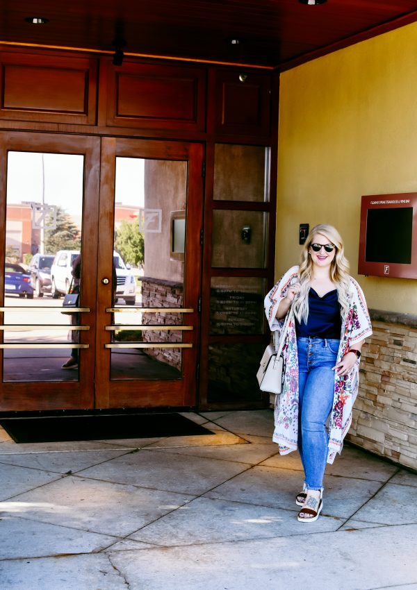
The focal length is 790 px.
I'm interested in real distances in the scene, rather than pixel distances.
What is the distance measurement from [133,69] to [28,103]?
95cm

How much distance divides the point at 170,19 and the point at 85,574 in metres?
3.93

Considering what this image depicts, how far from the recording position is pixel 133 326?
6996 millimetres

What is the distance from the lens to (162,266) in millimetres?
7035

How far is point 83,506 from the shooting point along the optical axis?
4.61 meters

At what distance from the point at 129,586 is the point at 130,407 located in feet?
11.6

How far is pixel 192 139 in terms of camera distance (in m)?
7.02

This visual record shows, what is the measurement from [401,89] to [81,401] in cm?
369

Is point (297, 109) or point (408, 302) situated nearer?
point (408, 302)

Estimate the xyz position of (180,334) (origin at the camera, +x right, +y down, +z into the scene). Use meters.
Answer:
(-0.25, 0.35, 7.14)

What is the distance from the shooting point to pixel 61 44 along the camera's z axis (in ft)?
21.5

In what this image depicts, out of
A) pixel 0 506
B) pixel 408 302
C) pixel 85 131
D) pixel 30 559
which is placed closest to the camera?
pixel 30 559

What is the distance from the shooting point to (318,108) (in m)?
6.73

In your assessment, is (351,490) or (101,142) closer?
(351,490)

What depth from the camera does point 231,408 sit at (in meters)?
7.30

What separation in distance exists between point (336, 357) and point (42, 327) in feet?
10.1

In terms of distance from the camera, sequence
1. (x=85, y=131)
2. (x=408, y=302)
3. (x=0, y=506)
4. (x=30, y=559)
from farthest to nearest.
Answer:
(x=85, y=131) → (x=408, y=302) → (x=0, y=506) → (x=30, y=559)

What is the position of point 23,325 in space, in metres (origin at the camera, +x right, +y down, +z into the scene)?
(-1.57, 0.26, 6.72)

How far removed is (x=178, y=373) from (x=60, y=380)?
3.46 feet

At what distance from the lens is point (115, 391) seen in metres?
7.00

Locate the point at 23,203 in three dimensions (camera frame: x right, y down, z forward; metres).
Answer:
(-1.56, -0.78, 6.67)

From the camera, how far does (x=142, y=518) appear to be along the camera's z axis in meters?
4.45

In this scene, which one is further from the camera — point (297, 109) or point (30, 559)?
point (297, 109)
